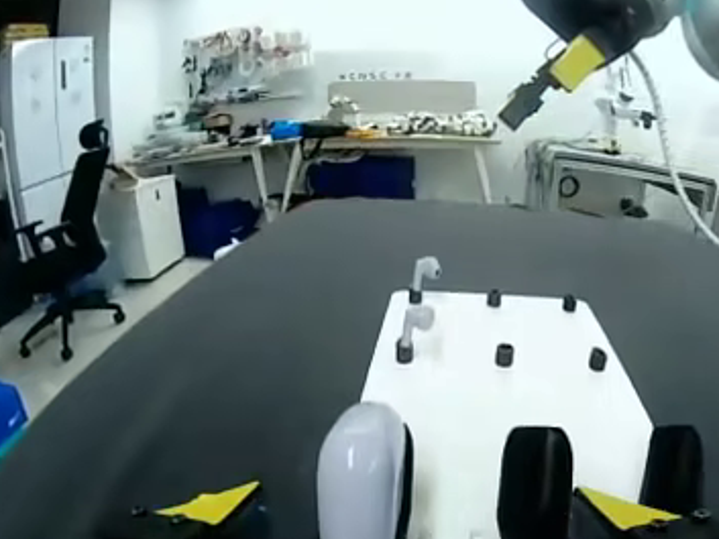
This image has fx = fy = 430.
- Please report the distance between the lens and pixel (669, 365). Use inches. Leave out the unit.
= 9.3
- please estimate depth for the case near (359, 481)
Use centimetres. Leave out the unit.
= 10.8
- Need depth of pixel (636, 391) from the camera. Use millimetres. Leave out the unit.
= 216
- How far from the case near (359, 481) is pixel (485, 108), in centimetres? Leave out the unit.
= 304.4
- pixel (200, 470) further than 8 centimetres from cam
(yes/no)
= Yes
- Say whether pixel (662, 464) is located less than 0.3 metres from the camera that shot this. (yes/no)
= Yes
